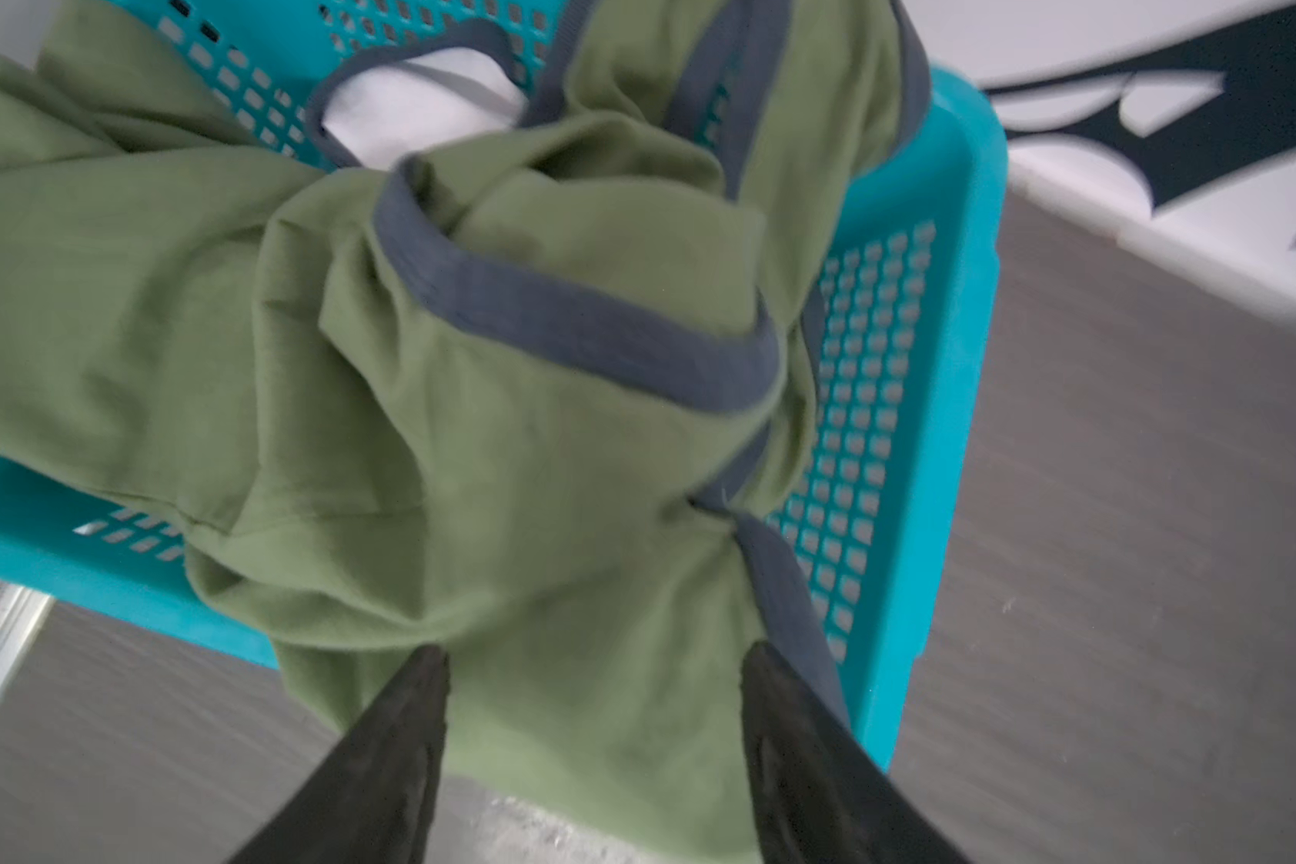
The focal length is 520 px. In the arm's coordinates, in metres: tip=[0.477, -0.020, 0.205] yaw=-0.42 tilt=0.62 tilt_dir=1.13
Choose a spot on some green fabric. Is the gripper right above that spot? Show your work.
Green fabric: at (137, 311)
Going straight down, the gripper lands at: (572, 544)
Offset right in the picture ≈ -0.157 m
Offset up in the picture ≈ 0.091 m
Picture right, in the arm's axes = (cos(yaw), sin(yaw)) = (cos(-0.42), sin(-0.42)) = (0.913, -0.408)
Picture up, in the arm's axes = (-sin(yaw), cos(yaw)) = (0.408, 0.913)
Move = offset right × picture right + offset up × picture up = -0.157 × (0.913, -0.408) + 0.091 × (0.408, 0.913) = (-0.106, 0.147) m
Goal = tip + move = (0.477, -0.020) + (-0.106, 0.147) = (0.371, 0.127) m
Distance to move = √((-0.106)² + 0.147²) = 0.181 m
Lined up (within 0.02 m)? 0.181 ≥ 0.02, so no
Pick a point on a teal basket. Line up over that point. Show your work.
Teal basket: at (271, 12)
Going straight down, the gripper lands at: (572, 544)
Offset right in the picture ≈ -0.143 m
Offset up in the picture ≈ 0.239 m
Picture right, in the arm's axes = (cos(yaw), sin(yaw)) = (cos(-0.42), sin(-0.42)) = (0.913, -0.408)
Picture up, in the arm's axes = (-sin(yaw), cos(yaw)) = (0.408, 0.913)
Move = offset right × picture right + offset up × picture up = -0.143 × (0.913, -0.408) + 0.239 × (0.408, 0.913) = (-0.033, 0.277) m
Goal = tip + move = (0.477, -0.020) + (-0.033, 0.277) = (0.444, 0.257) m
Distance to move = √((-0.033)² + 0.277²) = 0.279 m
Lined up before moving (within 0.02 m)? 0.279 ≥ 0.02, so no
